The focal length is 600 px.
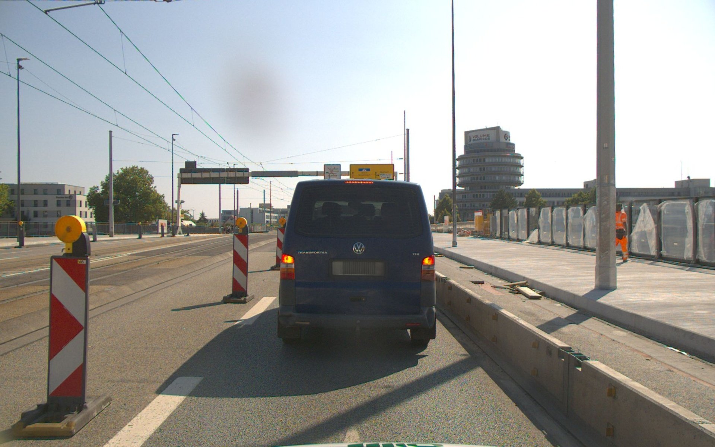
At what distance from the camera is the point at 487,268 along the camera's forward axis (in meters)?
19.4

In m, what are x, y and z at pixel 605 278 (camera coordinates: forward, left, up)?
(12.17, -4.90, -1.12)

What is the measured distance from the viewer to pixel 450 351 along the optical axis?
6.97 metres

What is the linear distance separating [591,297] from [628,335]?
239 centimetres

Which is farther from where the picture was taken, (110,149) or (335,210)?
(110,149)

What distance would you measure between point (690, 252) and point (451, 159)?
49.2 feet

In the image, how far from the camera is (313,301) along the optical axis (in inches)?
263

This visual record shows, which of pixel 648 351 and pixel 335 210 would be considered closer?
pixel 335 210

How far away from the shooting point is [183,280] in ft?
47.0

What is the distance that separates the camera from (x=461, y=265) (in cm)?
2086

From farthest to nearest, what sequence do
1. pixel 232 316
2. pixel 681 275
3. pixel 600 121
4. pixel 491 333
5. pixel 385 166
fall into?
pixel 385 166 > pixel 681 275 > pixel 600 121 > pixel 232 316 > pixel 491 333

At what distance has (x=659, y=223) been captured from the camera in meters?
18.8

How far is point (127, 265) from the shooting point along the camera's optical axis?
17.0m

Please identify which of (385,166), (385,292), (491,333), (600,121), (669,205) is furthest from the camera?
(385,166)

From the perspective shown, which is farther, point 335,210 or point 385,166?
point 385,166

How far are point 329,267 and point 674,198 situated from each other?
15081 mm

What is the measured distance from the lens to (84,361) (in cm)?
458

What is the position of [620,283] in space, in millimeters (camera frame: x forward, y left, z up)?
(12766, -5459, -1291)

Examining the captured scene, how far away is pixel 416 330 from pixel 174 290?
270 inches

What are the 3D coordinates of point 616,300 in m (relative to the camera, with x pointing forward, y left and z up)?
(10.63, -4.47, -1.35)

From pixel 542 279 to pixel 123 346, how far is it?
32.7 ft

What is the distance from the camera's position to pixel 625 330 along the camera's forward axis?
359 inches

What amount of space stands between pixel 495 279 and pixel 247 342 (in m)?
10.4
